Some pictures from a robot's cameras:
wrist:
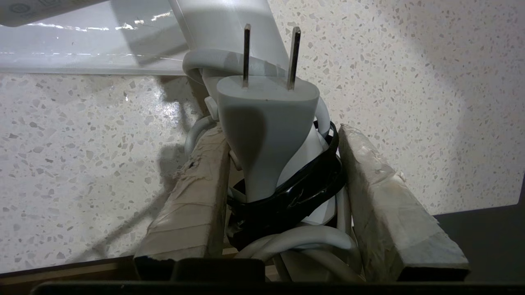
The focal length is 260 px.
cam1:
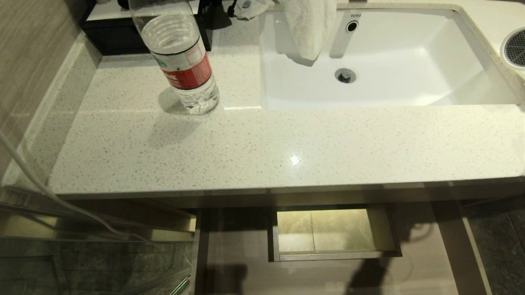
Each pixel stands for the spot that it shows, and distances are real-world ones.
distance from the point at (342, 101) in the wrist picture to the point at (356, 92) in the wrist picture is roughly 1.5 cm
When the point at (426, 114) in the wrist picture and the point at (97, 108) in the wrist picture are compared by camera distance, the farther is the point at (426, 114) in the wrist picture.
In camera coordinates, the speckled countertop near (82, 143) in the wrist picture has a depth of 17.0 cm.
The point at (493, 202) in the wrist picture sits 27.3 cm from the camera.
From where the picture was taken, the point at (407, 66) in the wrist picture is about 21.7 cm away.
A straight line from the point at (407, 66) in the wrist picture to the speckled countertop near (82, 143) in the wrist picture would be 24.9 cm long.
